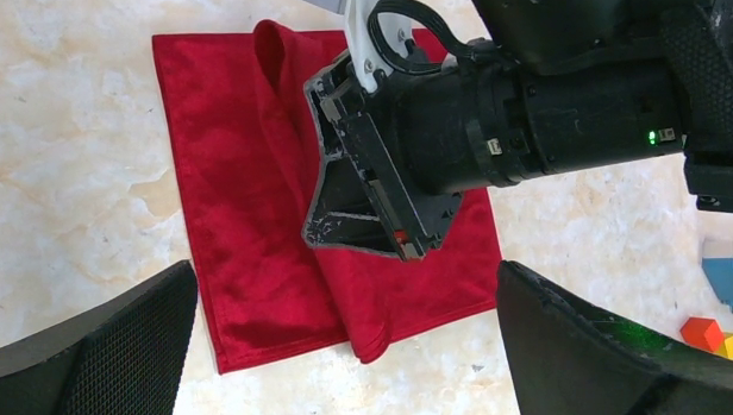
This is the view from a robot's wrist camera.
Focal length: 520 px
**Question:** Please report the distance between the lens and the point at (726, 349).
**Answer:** Looks like 539 mm.

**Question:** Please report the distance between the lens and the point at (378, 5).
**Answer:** Looks like 206 mm.

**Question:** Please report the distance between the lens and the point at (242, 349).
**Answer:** Looks like 347 mm.

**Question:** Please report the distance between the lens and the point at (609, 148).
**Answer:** Looks like 191 mm.

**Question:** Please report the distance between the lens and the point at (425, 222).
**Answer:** Looks like 241 mm.

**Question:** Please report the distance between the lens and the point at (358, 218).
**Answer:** Looks like 280 mm.

